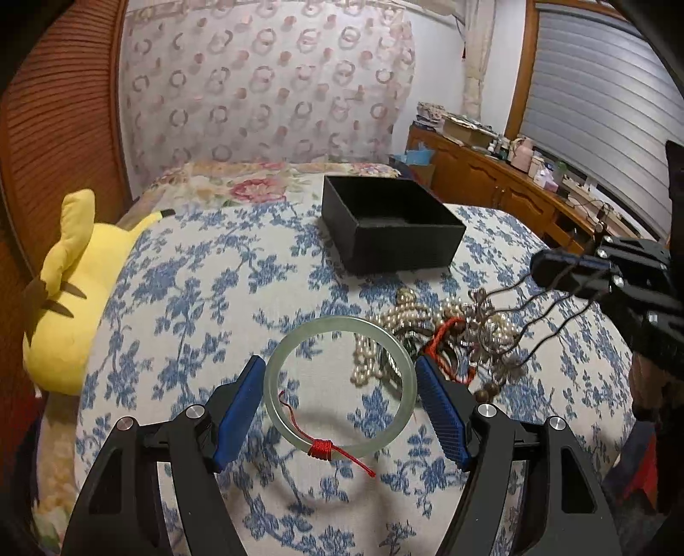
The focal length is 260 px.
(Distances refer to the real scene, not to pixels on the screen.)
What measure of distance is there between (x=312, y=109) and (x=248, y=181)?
1.076 metres

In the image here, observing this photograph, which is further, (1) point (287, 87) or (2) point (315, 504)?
(1) point (287, 87)

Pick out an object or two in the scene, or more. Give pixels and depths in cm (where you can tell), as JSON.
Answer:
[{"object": "yellow plush toy", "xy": [81, 278]}, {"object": "cluttered wooden cabinet", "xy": [490, 170], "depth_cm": 132.7}, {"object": "blue-flowered cloth", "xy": [193, 299], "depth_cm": 21.1}, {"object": "pale green jade bangle", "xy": [340, 388]}, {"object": "open black box", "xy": [391, 227], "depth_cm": 22.6}]

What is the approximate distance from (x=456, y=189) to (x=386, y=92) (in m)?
0.997

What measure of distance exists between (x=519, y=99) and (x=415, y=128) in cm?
97.9

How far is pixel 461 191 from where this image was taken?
159.4cm

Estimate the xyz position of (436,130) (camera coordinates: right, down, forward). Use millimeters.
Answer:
(755, -1280, 1718)

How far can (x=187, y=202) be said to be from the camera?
866mm

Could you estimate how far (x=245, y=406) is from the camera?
86 mm

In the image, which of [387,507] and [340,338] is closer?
[387,507]

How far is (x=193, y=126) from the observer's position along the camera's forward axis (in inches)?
56.57

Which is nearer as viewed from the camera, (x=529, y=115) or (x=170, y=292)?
(x=170, y=292)

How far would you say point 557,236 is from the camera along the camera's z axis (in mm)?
994

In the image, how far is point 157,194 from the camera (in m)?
0.875

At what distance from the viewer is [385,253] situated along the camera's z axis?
24.7 cm

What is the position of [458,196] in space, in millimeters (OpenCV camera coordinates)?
(818, -665, 1645)

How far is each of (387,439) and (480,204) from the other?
68.31 inches

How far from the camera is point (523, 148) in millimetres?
1222
